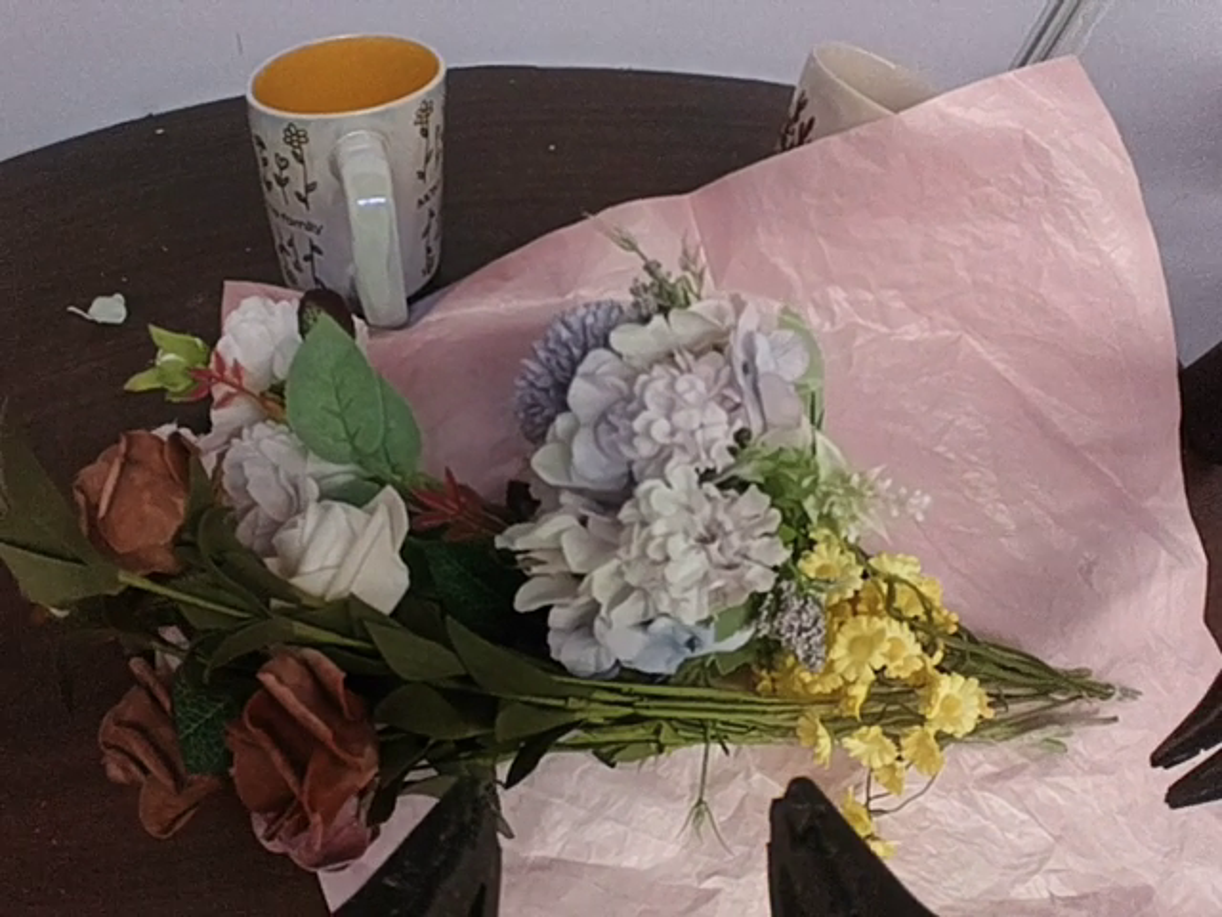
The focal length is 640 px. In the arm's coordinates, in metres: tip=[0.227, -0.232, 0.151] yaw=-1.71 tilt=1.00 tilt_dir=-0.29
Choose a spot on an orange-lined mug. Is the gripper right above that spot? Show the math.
Orange-lined mug: at (375, 243)
Where the gripper would land: (544, 822)
Gap right in the image ~ -0.086 m
Gap up in the image ~ 0.182 m
Image right, in the arm's axes = (cos(yaw), sin(yaw)) = (cos(-1.71), sin(-1.71)) = (-0.139, -0.990)
Image up, in the arm's axes = (-sin(yaw), cos(yaw)) = (0.990, -0.139)
Move = gap right * image right + gap up * image up = -0.086 * (-0.139, -0.990) + 0.182 * (0.990, -0.139) = (0.192, 0.060) m
New position = tip + move = (0.227, -0.232) + (0.192, 0.060) = (0.419, -0.172) m
Length of the move = sqrt(0.192**2 + 0.060**2) = 0.201 m
Lined up (within 0.02 m)? 0.201 >= 0.02, so no
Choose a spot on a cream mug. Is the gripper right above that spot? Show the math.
Cream mug: at (850, 94)
Where the gripper would land: (544, 822)
Gap right in the image ~ 0.107 m
Gap up in the image ~ 0.293 m
Image right, in the arm's axes = (cos(yaw), sin(yaw)) = (cos(-1.71), sin(-1.71)) = (-0.139, -0.990)
Image up, in the arm's axes = (-sin(yaw), cos(yaw)) = (0.990, -0.139)
Move = gap right * image right + gap up * image up = 0.107 * (-0.139, -0.990) + 0.293 * (0.990, -0.139) = (0.275, -0.147) m
New position = tip + move = (0.227, -0.232) + (0.275, -0.147) = (0.502, -0.379) m
Length of the move = sqrt(0.275**2 + (-0.147)**2) = 0.312 m
Lined up (within 0.02 m)? 0.312 >= 0.02, so no
